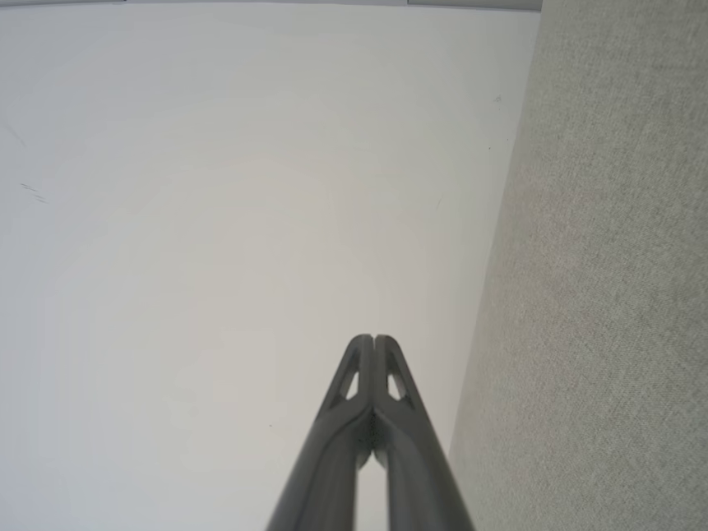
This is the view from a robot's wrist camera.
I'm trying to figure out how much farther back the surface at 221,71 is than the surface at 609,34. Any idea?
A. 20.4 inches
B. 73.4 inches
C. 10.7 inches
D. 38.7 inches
C. 10.7 inches
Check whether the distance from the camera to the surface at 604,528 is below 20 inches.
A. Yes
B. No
A. Yes
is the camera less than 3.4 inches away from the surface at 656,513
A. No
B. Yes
A. No
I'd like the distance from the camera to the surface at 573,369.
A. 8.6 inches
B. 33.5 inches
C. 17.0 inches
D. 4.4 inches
A. 8.6 inches
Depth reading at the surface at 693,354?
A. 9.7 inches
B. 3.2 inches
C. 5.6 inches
C. 5.6 inches
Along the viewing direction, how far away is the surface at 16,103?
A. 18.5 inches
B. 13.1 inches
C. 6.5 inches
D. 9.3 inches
A. 18.5 inches
